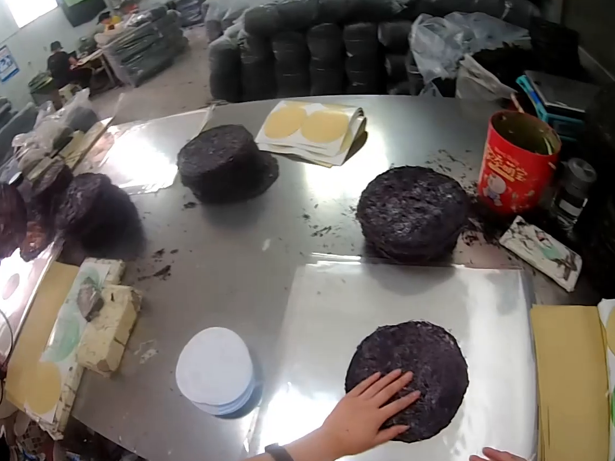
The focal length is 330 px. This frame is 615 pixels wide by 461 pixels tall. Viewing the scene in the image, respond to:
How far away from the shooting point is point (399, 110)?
101.6 cm

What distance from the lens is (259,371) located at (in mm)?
533

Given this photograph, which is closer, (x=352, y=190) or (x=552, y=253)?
(x=552, y=253)

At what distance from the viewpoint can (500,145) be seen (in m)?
0.577

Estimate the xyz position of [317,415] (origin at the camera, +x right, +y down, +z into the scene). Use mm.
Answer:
(17, 290, 464)

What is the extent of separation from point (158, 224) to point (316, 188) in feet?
1.429

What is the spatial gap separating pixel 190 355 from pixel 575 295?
2.480ft

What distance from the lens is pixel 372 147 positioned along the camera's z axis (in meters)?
0.946

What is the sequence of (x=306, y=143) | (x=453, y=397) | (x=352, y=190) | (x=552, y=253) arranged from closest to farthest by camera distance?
(x=453, y=397) → (x=552, y=253) → (x=352, y=190) → (x=306, y=143)

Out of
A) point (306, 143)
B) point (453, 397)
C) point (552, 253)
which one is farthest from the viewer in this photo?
point (306, 143)

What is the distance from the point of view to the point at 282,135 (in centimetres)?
94.7

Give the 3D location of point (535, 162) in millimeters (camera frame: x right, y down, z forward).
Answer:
(464, -142, 549)

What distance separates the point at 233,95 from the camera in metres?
1.945

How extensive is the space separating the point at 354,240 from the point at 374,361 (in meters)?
0.271

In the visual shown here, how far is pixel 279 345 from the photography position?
56.0 centimetres

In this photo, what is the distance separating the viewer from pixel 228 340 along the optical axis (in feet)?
1.837

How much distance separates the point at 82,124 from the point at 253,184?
1297mm

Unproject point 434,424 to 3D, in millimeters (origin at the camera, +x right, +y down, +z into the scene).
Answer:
(197, 294, 418)

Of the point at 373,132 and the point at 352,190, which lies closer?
the point at 352,190

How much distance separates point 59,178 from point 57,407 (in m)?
0.864

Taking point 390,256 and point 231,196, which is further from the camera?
point 231,196

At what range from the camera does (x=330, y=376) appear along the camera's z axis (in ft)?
1.648

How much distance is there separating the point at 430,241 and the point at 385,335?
0.588 feet
